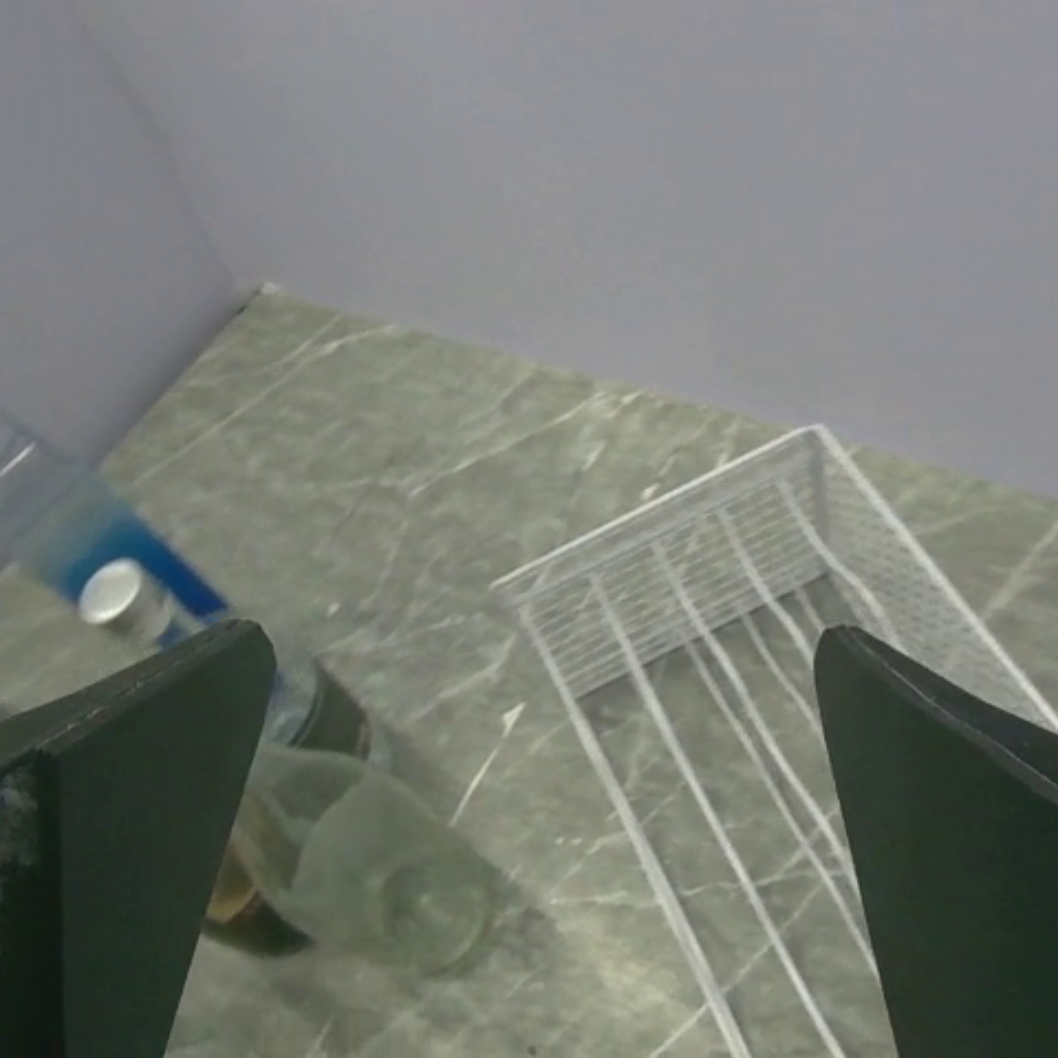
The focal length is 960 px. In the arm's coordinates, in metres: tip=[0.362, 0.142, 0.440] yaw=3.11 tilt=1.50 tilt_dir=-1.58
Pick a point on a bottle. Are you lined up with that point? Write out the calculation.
Bottle: pixel (20, 490)
Going straight down, the gripper lands at: (764, 1043)
Error right in the picture ~ -0.324 m
Error up in the picture ~ 0.220 m
Picture right, in the arm's axes = (cos(yaw), sin(yaw)) = (cos(3.11), sin(3.11)) = (-1.000, 0.032)
Picture up, in the arm's axes = (-sin(yaw), cos(yaw)) = (-0.032, -1.000)
Move = error right * picture right + error up * picture up = -0.324 * (-1.000, 0.032) + 0.220 * (-0.032, -1.000) = (0.317, -0.230) m
New position = tip + move = (0.362, 0.142) + (0.317, -0.230) = (0.679, -0.088) m
Distance to move = sqrt(0.317**2 + (-0.230)**2) = 0.392 m
Lined up (within 0.02 m)? 0.392 >= 0.02, so no
